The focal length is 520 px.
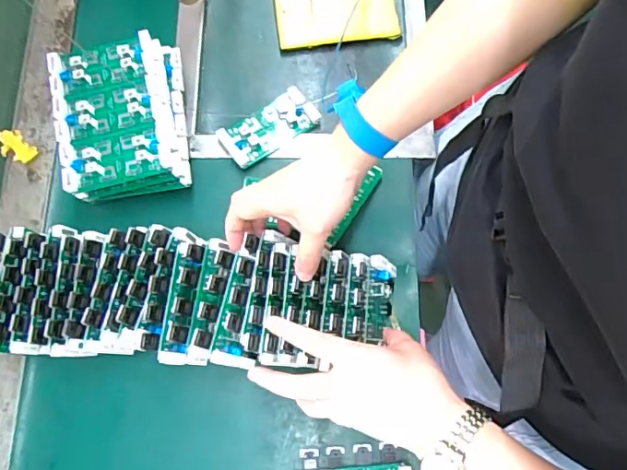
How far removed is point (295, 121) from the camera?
580mm

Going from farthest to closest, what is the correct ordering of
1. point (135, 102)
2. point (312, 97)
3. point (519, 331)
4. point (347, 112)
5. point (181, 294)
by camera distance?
point (312, 97), point (135, 102), point (181, 294), point (347, 112), point (519, 331)

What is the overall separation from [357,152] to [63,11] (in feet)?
1.449

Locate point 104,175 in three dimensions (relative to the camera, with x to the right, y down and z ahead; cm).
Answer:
(-20.6, -5.9, 50.8)

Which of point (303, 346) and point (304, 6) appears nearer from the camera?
point (303, 346)

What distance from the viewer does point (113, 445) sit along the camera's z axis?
19.35 inches

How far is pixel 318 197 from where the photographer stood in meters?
0.415

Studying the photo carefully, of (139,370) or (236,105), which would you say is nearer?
(139,370)

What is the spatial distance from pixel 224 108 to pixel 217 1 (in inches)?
5.92

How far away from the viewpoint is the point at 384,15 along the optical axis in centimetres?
62.2

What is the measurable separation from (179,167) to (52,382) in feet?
0.796

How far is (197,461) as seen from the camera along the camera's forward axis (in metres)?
0.489

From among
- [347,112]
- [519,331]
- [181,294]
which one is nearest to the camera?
[519,331]

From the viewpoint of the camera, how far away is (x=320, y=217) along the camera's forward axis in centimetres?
41.1

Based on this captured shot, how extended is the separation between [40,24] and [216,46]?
7.99 inches

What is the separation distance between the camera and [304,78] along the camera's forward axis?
0.602m

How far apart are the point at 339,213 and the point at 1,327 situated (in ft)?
1.004

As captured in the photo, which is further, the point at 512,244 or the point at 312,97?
the point at 312,97

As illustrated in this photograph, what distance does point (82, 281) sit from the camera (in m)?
0.456

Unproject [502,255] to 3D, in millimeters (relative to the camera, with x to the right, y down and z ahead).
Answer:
(127, 14, 345)

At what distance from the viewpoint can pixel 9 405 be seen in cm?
49.3

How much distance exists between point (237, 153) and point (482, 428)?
14.34 inches

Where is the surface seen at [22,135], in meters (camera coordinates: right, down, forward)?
(-0.318, -0.108, 0.564)
